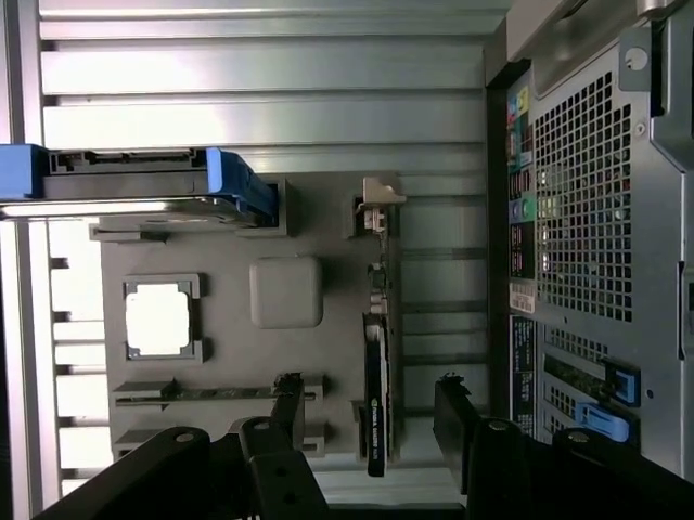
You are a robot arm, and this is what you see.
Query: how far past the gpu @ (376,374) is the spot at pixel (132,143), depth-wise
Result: approximately 7.5 cm
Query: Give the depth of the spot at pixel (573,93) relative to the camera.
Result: approximately 21.8 cm
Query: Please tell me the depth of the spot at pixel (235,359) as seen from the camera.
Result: approximately 31.3 cm
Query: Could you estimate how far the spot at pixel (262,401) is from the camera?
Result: approximately 29.0 cm
